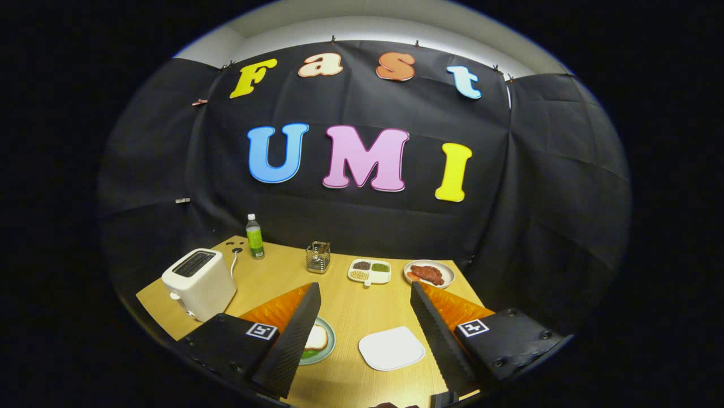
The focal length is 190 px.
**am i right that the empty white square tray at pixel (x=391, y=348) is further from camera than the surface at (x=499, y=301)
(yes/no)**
No.

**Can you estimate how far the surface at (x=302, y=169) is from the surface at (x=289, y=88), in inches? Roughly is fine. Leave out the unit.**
20

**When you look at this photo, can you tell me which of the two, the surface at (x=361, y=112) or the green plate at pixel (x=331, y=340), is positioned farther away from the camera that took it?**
surface at (x=361, y=112)

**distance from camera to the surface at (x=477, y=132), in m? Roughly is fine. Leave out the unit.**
0.71

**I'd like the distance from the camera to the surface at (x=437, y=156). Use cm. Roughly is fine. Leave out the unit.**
75

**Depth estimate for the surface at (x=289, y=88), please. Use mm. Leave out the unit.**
680

